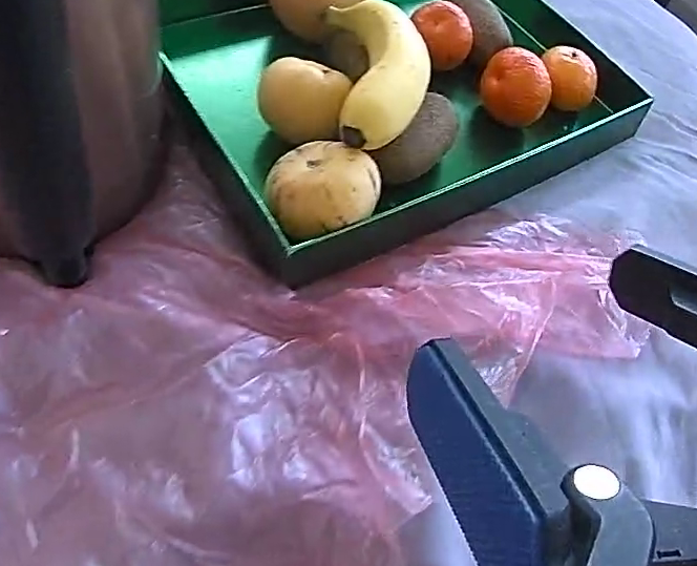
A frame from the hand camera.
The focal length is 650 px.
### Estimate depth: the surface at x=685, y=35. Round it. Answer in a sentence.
Looking through the camera, the surface at x=685, y=35 is about 53 cm away.

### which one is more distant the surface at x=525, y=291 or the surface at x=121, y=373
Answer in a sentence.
Between the surface at x=121, y=373 and the surface at x=525, y=291, the one that lies farther from the camera is the surface at x=525, y=291.

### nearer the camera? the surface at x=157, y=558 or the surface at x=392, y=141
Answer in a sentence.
For the surface at x=157, y=558 versus the surface at x=392, y=141, closer to the camera is the surface at x=157, y=558.

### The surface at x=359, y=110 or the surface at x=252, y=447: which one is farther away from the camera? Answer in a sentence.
For the surface at x=359, y=110 versus the surface at x=252, y=447, the deeper object is the surface at x=359, y=110.

